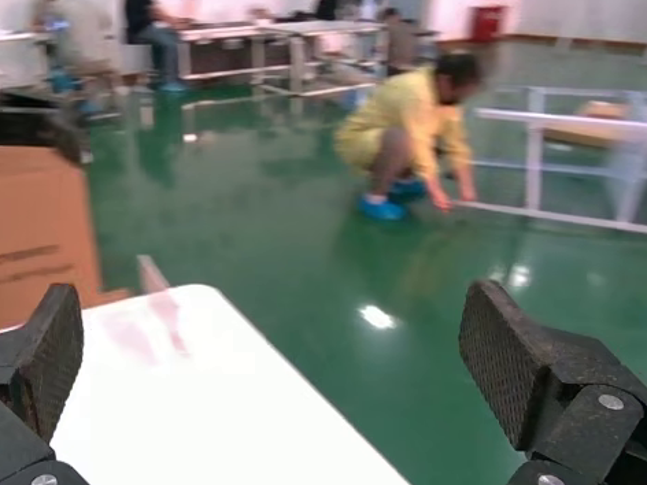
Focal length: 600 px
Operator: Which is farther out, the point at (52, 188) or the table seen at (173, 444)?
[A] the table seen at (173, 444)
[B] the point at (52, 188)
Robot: [B] the point at (52, 188)
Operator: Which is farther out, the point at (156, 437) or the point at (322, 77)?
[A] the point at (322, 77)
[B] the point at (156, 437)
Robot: [A] the point at (322, 77)
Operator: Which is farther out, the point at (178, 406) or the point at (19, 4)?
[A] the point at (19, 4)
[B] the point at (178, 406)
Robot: [A] the point at (19, 4)
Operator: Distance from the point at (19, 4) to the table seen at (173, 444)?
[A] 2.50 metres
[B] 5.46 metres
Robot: [B] 5.46 metres
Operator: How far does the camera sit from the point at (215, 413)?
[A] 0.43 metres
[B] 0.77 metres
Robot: [B] 0.77 metres
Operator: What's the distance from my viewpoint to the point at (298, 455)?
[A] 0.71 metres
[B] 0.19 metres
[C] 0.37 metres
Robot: [A] 0.71 metres
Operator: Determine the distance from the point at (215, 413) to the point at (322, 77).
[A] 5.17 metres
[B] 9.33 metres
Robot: [A] 5.17 metres
